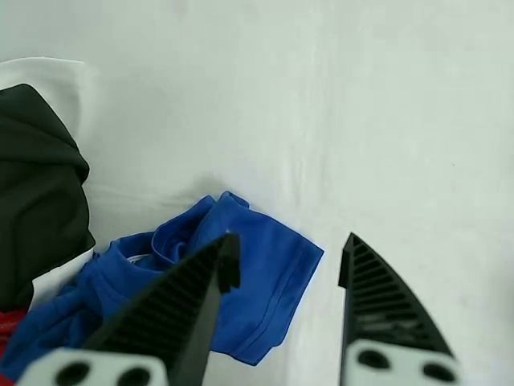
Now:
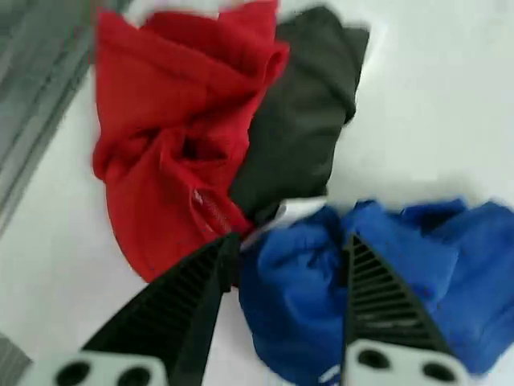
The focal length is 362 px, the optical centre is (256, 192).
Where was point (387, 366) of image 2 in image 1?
on the gripper
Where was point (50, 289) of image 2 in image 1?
out of view
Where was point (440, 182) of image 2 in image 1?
[196, 186]
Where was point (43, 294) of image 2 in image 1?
out of view
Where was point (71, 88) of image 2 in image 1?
out of view
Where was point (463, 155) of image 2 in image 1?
[203, 156]
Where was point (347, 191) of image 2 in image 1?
[127, 223]
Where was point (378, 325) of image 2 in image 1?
on the gripper
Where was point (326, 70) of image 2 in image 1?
[17, 145]
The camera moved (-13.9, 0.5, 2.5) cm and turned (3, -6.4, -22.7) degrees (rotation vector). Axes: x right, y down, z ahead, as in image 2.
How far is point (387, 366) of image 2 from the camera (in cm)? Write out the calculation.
In image 1: it moves with the camera, so can't triangulate
Estimated depth ≈ 7.4 cm
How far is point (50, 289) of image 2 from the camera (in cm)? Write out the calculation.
In image 1: out of view, so can't triangulate
Estimated depth ≈ 32.1 cm
